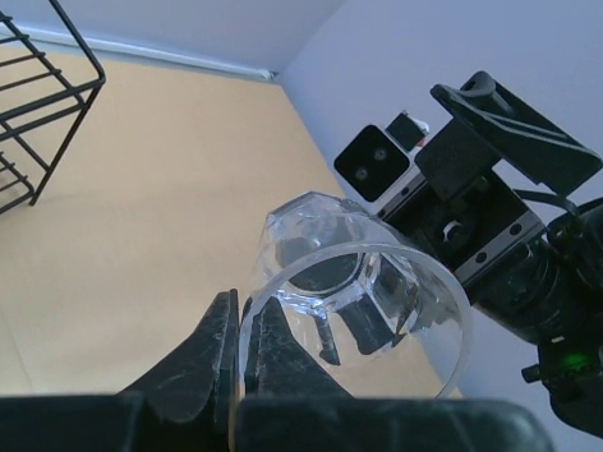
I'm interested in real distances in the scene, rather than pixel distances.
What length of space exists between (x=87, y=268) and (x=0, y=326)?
9.7 cm

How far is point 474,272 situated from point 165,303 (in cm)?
33.9

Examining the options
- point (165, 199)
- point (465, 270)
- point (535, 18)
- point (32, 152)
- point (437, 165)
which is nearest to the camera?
point (465, 270)

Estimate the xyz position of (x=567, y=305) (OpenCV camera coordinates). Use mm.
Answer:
(154, 46, 296)

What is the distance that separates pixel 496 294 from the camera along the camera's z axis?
282mm

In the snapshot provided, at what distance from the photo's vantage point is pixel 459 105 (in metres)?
0.186

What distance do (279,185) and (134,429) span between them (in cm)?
71.9

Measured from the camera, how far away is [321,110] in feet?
3.039

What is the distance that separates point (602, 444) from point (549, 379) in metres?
0.547

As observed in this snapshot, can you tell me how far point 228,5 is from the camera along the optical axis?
0.735 m

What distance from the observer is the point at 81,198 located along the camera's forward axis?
1.626 ft

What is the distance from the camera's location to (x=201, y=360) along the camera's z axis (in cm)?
9.2

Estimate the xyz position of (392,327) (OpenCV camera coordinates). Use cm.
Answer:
(3.1, 3.4, 17.0)

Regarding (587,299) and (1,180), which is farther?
(1,180)

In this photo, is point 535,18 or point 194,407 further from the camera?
point 535,18

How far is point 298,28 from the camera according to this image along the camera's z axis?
87.3 cm

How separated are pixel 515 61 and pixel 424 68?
13.3 centimetres

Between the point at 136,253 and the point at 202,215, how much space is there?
0.391ft

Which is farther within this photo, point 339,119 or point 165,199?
point 339,119

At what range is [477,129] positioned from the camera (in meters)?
0.194

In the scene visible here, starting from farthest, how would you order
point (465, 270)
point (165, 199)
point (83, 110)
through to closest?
point (165, 199)
point (83, 110)
point (465, 270)

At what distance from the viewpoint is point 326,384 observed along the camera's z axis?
82 mm

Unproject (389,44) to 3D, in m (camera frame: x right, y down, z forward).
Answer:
(0.141, -0.296, 0.838)
